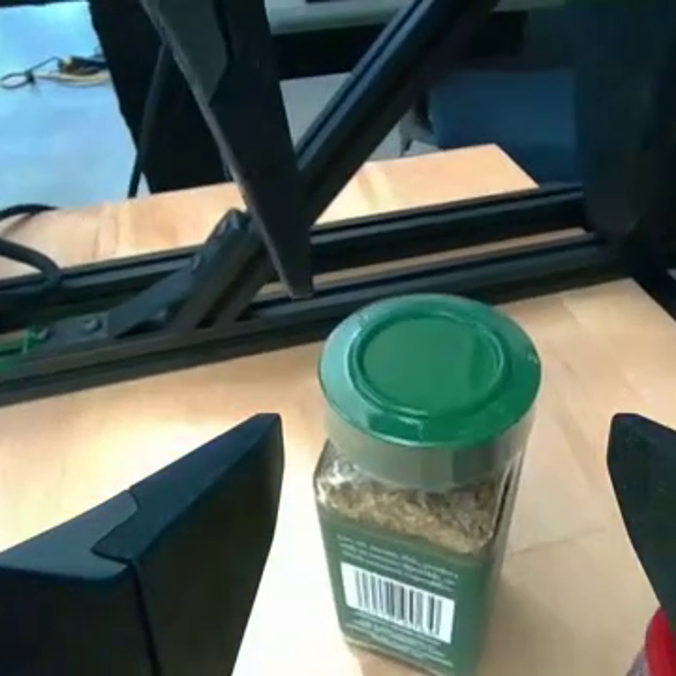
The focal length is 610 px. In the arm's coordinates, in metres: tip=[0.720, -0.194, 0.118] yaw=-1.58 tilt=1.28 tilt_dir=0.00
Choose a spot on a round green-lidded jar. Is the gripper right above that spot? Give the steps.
Round green-lidded jar: pixel (429, 468)
Going straight down, the gripper lands at: (444, 467)
Offset right in the picture ≈ -0.003 m
Offset up in the picture ≈ -0.001 m
Picture right, in the arm's axes = (cos(yaw), sin(yaw)) = (cos(-1.58), sin(-1.58)) = (-0.009, -1.000)
Picture up, in the arm's axes = (-sin(yaw), cos(yaw)) = (1.000, -0.009)
Move = offset right · picture right + offset up · picture up = -0.003 · (-0.009, -1.000) + (-0.001) · (1.000, -0.009) = (-0.001, 0.003) m
Target = tip + move = (0.720, -0.194) + (-0.001, 0.003) = (0.719, -0.191) m
Length of the move = √((-0.001)² + 0.003²) = 0.003 m
Lined up (within 0.02 m)? 0.003 < 0.02, so yes
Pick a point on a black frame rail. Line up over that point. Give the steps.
Black frame rail: pixel (344, 282)
Going straight down, the gripper lands at: (444, 467)
Offset right in the picture ≈ -0.035 m
Offset up in the picture ≈ 0.179 m
Picture right, in the arm's axes = (cos(yaw), sin(yaw)) = (cos(-1.58), sin(-1.58)) = (-0.009, -1.000)
Picture up, in the arm's axes = (-sin(yaw), cos(yaw)) = (1.000, -0.009)
Move = offset right · picture right + offset up · picture up = -0.035 · (-0.009, -1.000) + 0.179 · (1.000, -0.009) = (0.179, 0.033) m
Target = tip + move = (0.720, -0.194) + (0.179, 0.033) = (0.899, -0.161) m
Length of the move = √(0.179² + 0.033²) = 0.182 m
Lined up already (within 0.02 m)? 0.182 ≥ 0.02, so no
